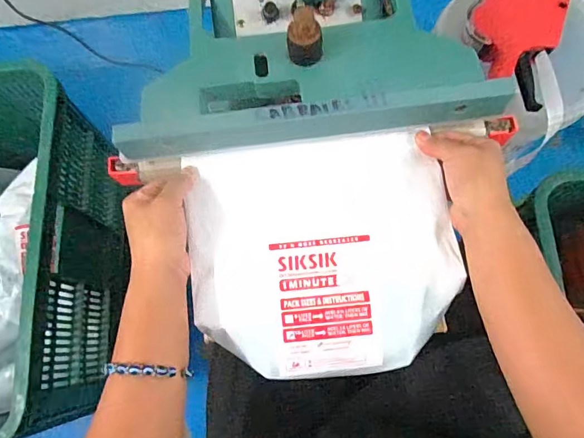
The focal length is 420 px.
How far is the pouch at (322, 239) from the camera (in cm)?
40.3
